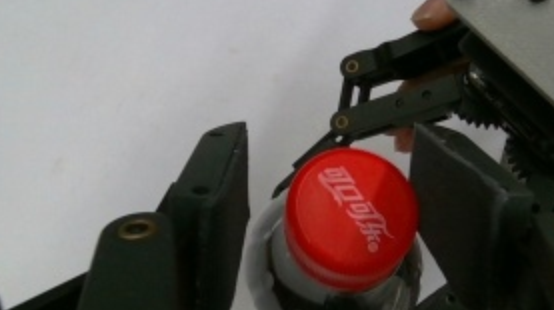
### Quick check: width of the red cap? A rough figure will do.
Maybe 28 mm.

### Measure the straight-line distance from the red cap at <351, 205> to the bottle at <333, 251>. A rough figure will do.
It comes to 11 mm.

